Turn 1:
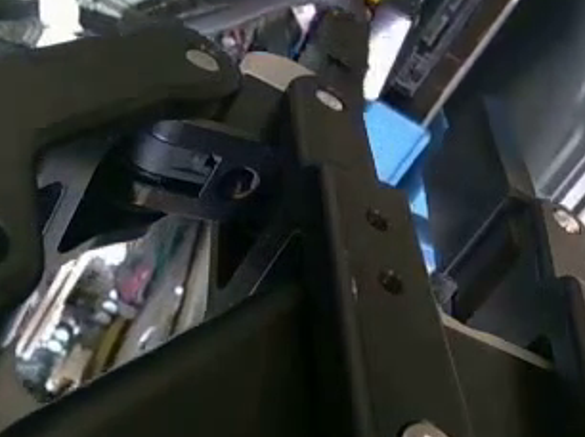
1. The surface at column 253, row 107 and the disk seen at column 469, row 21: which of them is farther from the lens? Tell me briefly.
I think the disk seen at column 469, row 21.
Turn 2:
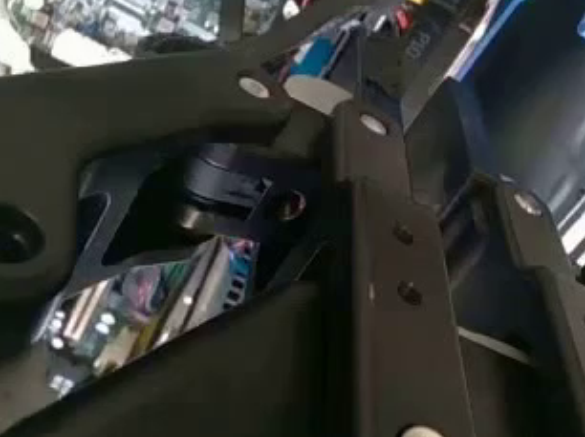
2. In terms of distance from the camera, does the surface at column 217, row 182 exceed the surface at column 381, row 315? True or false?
True
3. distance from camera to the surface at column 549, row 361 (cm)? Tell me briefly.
Depth: 8.7 centimetres.
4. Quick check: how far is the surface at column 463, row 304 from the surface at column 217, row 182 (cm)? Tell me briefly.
Approximately 4.0 centimetres.
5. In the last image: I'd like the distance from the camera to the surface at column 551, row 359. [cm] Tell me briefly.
Maybe 8.6 centimetres.
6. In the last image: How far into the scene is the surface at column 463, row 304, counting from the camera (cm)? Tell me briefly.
Estimated at 11.2 centimetres.
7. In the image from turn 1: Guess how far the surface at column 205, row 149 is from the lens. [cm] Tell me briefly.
10.7 centimetres or so.
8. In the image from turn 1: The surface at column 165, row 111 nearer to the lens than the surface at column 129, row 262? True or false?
True
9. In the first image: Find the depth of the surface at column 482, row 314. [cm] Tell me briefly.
Maybe 12.3 centimetres.
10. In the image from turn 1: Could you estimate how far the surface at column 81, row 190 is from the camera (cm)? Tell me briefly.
That's 9.7 centimetres.
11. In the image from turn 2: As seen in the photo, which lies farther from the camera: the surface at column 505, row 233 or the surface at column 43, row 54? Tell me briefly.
Probably the surface at column 43, row 54.
